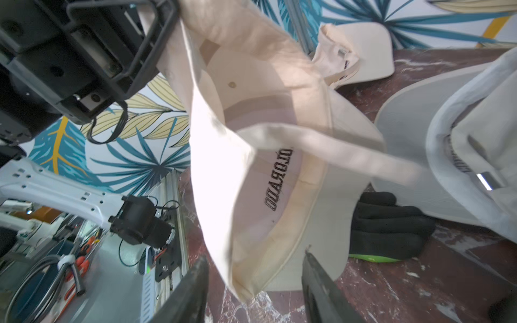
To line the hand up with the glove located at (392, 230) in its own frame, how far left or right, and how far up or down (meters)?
right 0.180, then down 0.097
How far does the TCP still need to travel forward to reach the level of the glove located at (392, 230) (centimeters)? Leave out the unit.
11.3
